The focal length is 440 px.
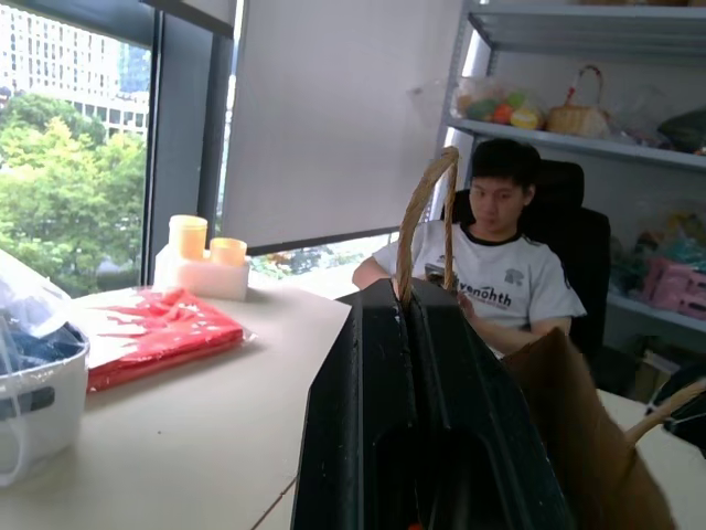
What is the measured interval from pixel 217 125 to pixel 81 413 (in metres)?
0.814

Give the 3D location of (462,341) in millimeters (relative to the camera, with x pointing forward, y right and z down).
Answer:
(69, 17, 12)

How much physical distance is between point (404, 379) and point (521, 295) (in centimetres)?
117.1

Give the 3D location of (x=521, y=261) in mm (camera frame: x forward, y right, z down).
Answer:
(1169, 454, -18)

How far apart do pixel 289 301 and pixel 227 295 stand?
0.352 feet

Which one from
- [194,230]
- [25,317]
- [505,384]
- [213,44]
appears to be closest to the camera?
[505,384]

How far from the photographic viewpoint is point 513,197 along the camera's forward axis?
108.2 cm

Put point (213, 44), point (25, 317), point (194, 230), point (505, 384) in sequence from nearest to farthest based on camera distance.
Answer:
point (505, 384)
point (25, 317)
point (194, 230)
point (213, 44)

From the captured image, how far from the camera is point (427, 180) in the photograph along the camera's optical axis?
9.3 centimetres

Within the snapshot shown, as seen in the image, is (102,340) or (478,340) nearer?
(478,340)

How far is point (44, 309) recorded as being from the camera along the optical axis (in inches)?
14.79

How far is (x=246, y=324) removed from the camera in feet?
2.141

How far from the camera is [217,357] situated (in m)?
0.541

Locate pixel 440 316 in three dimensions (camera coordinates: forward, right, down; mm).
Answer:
(74, 15, 8)

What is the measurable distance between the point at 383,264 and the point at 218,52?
2.203 ft

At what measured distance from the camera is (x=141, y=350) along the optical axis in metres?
0.474

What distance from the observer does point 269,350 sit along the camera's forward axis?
1.913 ft

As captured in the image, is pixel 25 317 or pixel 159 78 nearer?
pixel 25 317

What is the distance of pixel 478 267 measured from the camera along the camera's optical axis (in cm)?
116.9

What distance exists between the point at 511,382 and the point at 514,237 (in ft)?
3.992

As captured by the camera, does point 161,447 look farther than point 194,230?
No

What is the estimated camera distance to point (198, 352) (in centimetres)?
52.7

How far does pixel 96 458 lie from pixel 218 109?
85.7cm
